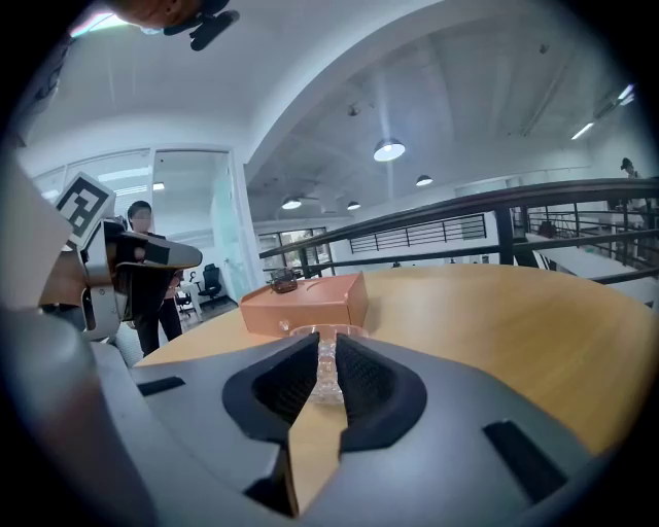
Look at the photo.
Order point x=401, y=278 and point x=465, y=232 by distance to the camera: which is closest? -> Point x=401, y=278
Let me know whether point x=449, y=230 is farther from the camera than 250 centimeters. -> Yes
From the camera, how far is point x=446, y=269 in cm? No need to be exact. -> 43 centimeters
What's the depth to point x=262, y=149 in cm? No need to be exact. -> 143 centimeters
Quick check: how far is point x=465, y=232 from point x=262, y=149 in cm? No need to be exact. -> 595 centimeters
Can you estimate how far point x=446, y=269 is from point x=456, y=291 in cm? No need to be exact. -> 19 centimeters
